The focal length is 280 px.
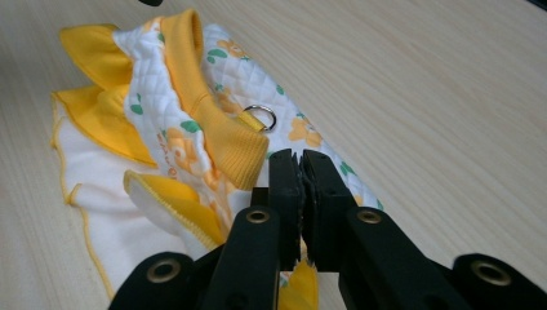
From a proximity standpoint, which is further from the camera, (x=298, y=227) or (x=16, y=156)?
(x=16, y=156)

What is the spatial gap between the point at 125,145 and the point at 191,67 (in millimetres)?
104

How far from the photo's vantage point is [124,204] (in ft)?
0.640

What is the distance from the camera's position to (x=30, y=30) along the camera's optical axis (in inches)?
10.74

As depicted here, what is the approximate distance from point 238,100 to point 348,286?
0.154 metres

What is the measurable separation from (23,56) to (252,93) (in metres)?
0.228

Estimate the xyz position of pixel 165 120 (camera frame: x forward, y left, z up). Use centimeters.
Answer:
(13.6, 5.2, 1.6)

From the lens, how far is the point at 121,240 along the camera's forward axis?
18.4 centimetres

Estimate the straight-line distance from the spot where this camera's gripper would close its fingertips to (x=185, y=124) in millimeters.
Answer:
55

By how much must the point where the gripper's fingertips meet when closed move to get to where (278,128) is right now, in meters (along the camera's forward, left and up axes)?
(0.077, 0.005, 0.024)

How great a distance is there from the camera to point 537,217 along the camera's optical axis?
7.90 inches

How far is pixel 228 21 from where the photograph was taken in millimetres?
290

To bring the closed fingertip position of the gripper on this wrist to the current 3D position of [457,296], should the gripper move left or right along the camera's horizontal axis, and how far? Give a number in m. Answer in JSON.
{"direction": "right", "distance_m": 0.022}

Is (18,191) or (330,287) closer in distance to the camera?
(330,287)

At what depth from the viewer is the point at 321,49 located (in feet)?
0.898

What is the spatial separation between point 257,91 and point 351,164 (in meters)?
0.090

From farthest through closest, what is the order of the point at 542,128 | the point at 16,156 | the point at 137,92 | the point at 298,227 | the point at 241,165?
1. the point at 542,128
2. the point at 16,156
3. the point at 137,92
4. the point at 241,165
5. the point at 298,227

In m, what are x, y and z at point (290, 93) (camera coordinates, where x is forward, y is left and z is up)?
(0.246, -0.016, 0.054)

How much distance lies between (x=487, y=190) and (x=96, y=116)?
0.986 feet

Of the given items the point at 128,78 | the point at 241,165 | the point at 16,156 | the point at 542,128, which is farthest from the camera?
the point at 542,128

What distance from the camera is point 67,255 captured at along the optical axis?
0.178 metres

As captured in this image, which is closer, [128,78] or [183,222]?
[183,222]

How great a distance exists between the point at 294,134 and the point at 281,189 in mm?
116

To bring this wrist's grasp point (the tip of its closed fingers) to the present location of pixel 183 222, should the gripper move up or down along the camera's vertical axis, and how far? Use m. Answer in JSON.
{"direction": "down", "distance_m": 0.020}

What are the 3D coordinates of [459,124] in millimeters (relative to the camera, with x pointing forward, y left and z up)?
(236, -159, 26)

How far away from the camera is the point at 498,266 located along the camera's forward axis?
5.6cm

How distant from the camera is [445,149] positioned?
0.737ft
